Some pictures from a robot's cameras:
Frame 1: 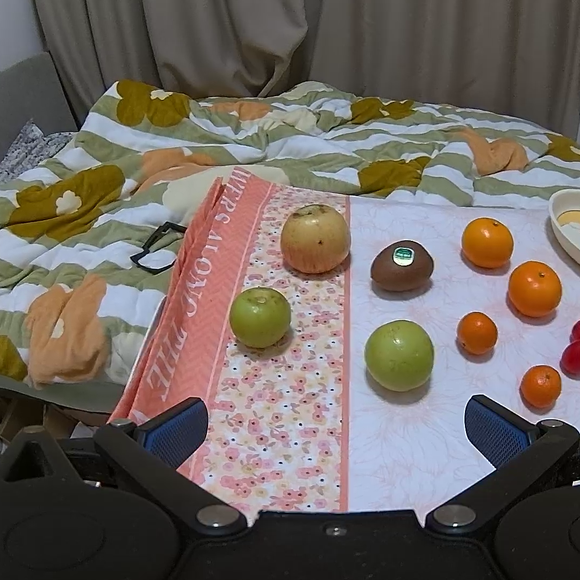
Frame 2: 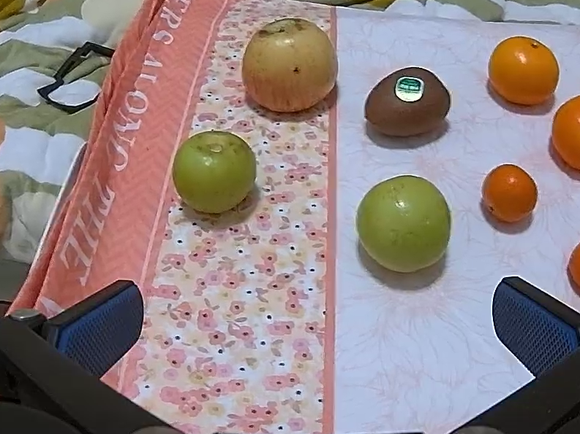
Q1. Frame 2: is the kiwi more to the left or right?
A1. right

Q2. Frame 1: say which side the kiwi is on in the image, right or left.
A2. right

